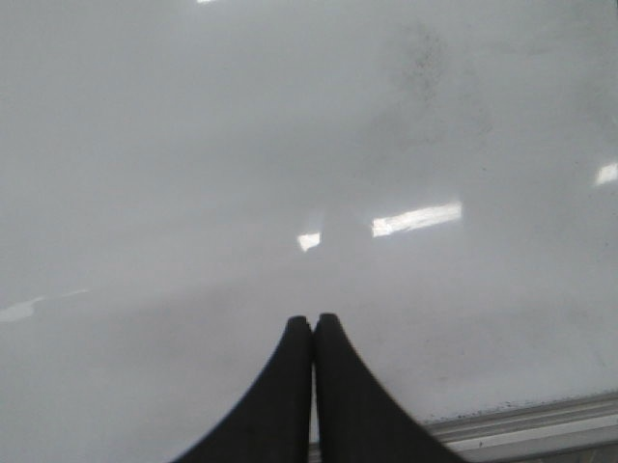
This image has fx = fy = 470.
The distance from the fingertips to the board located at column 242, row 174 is 0.102 m.
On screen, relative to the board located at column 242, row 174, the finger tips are lower.
